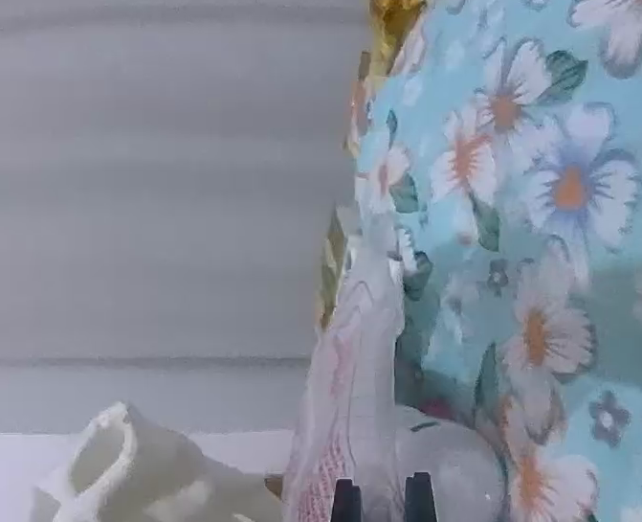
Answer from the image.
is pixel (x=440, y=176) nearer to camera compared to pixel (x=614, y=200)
No.
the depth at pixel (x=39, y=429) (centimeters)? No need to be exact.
117 cm.
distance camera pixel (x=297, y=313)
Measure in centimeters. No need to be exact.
136 cm.
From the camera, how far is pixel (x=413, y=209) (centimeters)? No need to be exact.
32 cm.
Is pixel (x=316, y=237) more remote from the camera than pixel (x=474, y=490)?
Yes.
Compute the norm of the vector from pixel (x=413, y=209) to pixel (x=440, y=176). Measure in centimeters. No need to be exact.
3 cm.
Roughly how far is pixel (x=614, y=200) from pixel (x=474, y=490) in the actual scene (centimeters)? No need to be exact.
13 cm.
